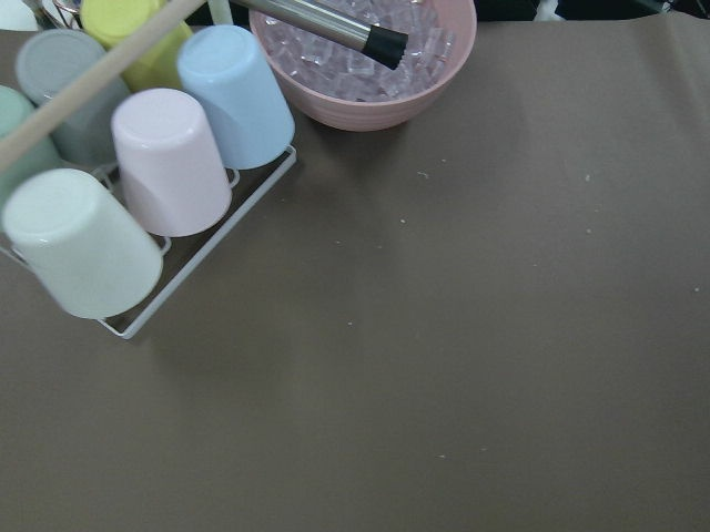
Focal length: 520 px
Estimate the true distance between point (241, 378) and the cup rack at (211, 246). Report lengths in cm. Digits only. 12.1
Estimate the true distance between point (337, 144) and point (313, 337). Report lengths in cm. Digits only. 19.6
Estimate the true distance between point (680, 166) and point (182, 479). Report lengths in cm. Digits only. 55.8
Estimate the true distance between point (377, 333) and point (75, 374). Report lengths in cm. Digits only. 25.2
Tell me whether point (377, 333) is closer to the camera than point (680, 166). yep
Can you tell how far point (182, 479) is from the camera (cm)? Digits only. 40.1
Report the depth value at the cup rack at (211, 246). Report lengths in cm. Digits only. 46.4
